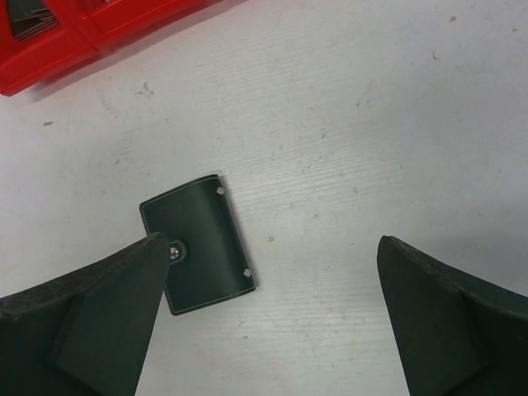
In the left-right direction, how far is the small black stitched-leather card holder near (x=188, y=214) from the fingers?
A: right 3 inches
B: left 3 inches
B: left 3 inches
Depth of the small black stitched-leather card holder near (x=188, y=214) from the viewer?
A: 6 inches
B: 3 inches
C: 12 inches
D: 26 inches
C: 12 inches
